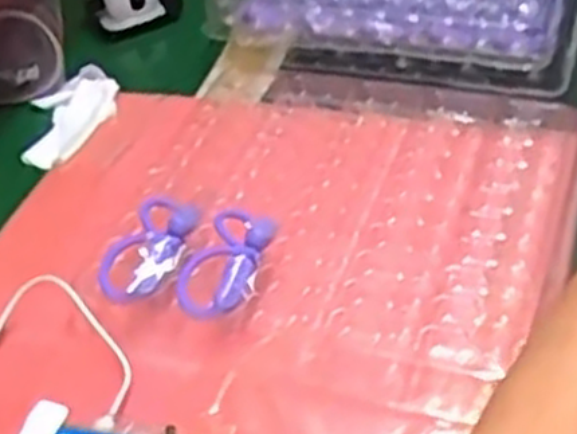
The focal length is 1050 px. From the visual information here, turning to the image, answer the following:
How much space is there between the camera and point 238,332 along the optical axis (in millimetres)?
573

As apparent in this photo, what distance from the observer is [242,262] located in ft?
1.909

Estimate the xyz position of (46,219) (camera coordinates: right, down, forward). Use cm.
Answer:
(-15.2, 0.2, 65.5)

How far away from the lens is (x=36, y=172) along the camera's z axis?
0.747 meters

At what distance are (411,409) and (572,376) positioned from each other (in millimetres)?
134

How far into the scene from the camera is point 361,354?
55.8cm

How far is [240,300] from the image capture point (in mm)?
569

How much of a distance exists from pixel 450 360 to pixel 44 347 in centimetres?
22.3

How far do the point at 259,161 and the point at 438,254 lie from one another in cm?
13.6

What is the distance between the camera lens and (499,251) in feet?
2.026

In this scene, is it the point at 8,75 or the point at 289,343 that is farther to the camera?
the point at 8,75

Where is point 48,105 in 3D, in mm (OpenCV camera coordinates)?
(-183, -85, 801)

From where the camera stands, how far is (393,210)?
0.626 metres

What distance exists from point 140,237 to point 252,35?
0.261 metres

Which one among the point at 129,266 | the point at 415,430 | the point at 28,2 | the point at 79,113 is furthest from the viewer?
the point at 28,2

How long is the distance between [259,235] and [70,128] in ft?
0.739

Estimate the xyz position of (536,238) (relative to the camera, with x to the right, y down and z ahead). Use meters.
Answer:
(0.145, 0.013, 0.628)

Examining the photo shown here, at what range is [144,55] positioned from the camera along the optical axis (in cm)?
89.2

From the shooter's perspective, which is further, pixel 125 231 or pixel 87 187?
pixel 87 187

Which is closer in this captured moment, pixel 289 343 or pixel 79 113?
pixel 289 343

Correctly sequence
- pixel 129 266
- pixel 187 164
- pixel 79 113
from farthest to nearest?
pixel 79 113, pixel 187 164, pixel 129 266

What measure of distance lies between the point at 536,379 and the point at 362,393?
0.143 m

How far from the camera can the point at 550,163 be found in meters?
0.681
